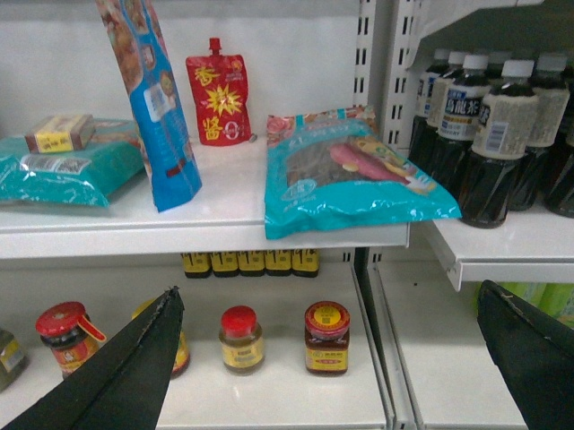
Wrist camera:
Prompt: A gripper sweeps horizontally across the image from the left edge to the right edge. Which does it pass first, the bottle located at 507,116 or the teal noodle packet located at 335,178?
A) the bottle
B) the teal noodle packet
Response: B) the teal noodle packet

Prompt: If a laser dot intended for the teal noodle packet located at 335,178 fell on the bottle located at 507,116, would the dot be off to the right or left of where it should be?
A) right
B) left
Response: A) right

